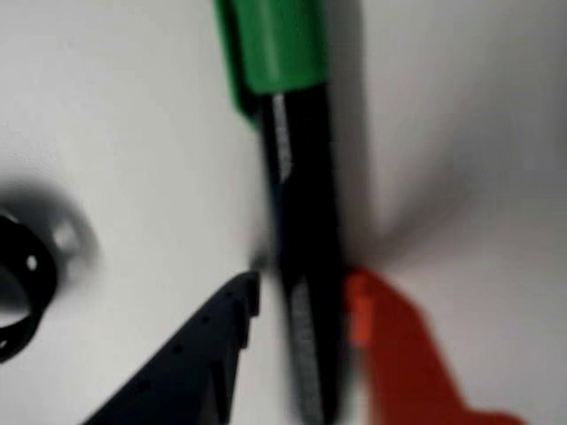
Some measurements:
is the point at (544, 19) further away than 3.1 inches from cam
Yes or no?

yes

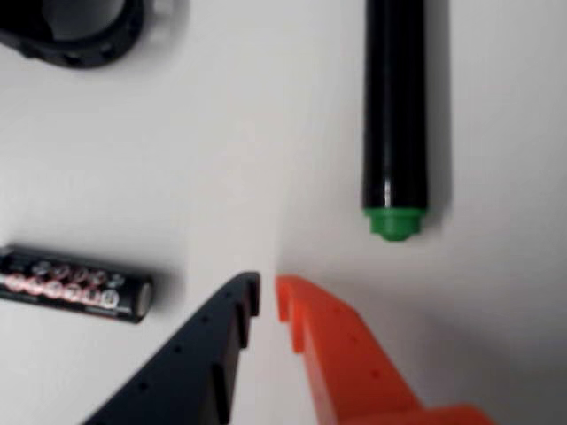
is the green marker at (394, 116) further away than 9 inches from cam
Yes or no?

no

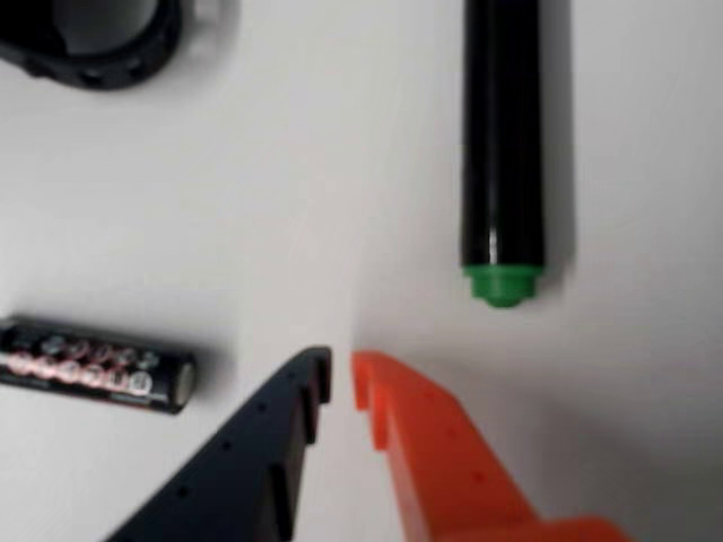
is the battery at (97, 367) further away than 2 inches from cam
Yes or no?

yes

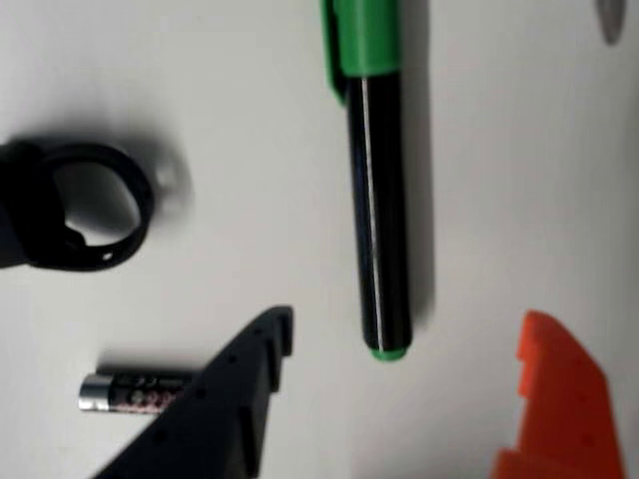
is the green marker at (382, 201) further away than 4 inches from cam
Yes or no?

yes

